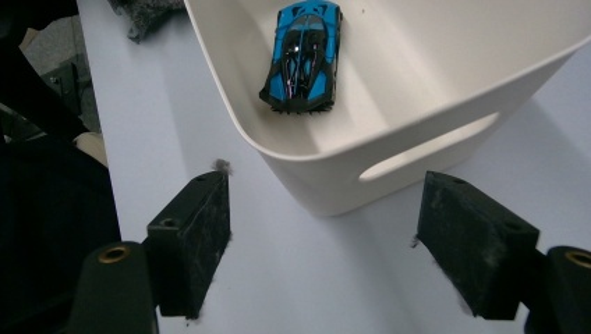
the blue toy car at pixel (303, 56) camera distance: 286 mm
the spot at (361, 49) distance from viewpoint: 321 mm
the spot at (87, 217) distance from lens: 360 mm
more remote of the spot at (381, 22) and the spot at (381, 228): the spot at (381, 22)
